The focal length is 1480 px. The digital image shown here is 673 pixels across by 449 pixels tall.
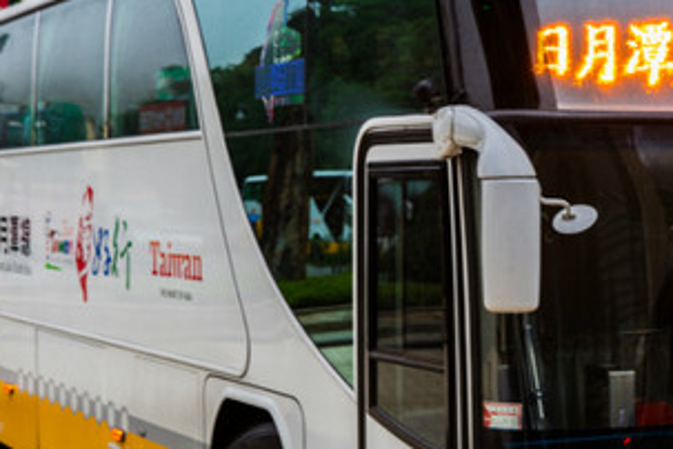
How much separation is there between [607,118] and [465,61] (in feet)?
1.77

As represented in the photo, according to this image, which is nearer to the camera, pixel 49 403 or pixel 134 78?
pixel 134 78

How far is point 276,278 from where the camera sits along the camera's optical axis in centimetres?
665

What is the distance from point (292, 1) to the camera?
663cm

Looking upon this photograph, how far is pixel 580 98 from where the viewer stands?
498 centimetres

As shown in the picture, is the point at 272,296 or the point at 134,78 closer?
the point at 272,296

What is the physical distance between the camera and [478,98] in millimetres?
5043

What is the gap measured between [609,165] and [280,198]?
6.70ft

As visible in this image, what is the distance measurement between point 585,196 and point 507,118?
370mm

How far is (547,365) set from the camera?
4.87m

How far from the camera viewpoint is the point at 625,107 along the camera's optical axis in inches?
197

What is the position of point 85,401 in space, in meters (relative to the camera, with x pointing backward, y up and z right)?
(-9.25, -1.08, -1.53)

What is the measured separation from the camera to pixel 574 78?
16.4 ft

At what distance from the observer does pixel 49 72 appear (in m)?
9.96

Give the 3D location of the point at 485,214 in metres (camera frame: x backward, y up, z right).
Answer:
(-4.57, 0.03, 0.46)

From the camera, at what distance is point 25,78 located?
10.5 m

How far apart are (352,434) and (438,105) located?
1466 mm

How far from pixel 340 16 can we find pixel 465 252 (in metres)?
1.52

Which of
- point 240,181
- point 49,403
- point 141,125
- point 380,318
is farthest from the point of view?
point 49,403

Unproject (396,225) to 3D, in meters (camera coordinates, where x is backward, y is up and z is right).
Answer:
(-5.64, 0.00, 0.23)

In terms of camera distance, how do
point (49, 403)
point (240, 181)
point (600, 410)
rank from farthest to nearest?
1. point (49, 403)
2. point (240, 181)
3. point (600, 410)

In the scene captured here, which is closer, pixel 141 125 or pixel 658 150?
pixel 658 150

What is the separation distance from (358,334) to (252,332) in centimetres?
113
